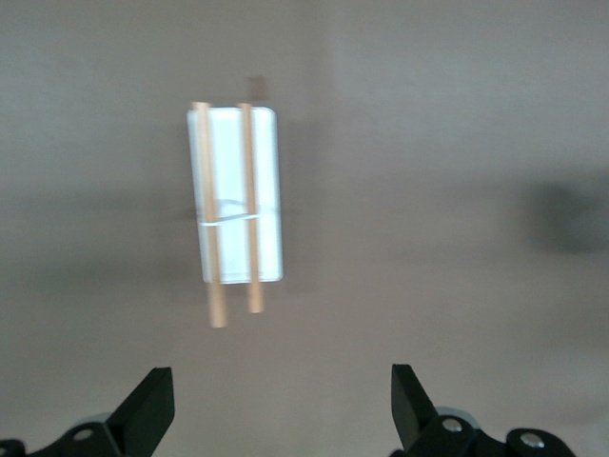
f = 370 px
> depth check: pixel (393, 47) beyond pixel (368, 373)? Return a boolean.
False
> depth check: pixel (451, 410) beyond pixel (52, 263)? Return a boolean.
True
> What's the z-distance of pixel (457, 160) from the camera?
About 0.532 m.
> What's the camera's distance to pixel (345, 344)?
About 0.585 m.
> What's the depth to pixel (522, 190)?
About 0.556 m.
